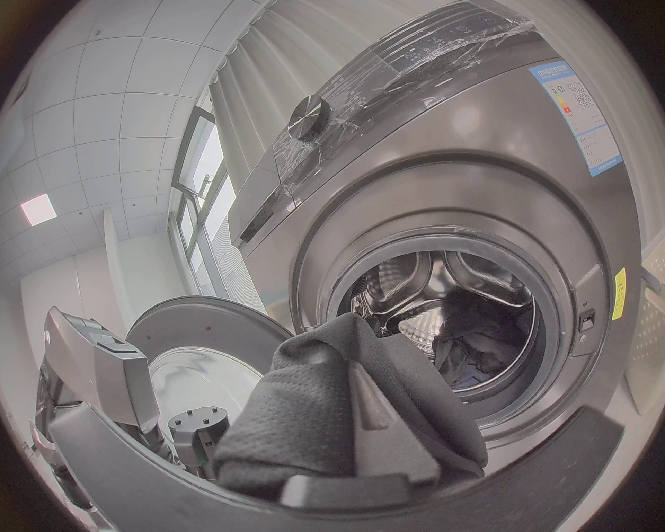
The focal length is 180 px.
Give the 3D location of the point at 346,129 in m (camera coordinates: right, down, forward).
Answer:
(0.015, -0.145, 0.163)

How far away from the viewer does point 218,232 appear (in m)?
1.99

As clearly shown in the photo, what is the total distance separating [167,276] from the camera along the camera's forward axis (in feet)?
8.70

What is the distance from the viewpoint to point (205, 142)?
171.0cm

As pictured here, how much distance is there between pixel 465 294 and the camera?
0.38 m

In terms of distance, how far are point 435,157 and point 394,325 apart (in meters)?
0.51

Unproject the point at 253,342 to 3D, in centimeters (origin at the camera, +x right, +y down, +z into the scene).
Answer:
(-12.8, 12.2, 26.3)

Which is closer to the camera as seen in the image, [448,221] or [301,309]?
[448,221]

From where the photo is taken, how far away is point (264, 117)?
861mm

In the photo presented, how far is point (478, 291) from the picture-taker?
36.1 centimetres

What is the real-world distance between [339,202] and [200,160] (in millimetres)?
2847

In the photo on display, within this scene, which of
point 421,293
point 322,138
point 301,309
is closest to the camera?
point 322,138

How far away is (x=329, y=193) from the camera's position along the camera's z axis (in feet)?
0.67

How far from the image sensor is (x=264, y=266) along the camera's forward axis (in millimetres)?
329

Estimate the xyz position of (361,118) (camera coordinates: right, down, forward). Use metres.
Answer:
(0.030, -0.150, 0.150)

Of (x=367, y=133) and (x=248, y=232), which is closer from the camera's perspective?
(x=367, y=133)

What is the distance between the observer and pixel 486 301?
0.34 metres

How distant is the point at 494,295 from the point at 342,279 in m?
0.40

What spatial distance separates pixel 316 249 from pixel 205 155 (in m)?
2.62

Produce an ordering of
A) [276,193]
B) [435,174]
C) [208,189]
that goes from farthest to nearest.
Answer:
[208,189] > [276,193] > [435,174]

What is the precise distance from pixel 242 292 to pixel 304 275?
197.6cm

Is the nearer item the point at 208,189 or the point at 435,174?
the point at 435,174

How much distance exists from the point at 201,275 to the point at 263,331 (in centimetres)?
309.9
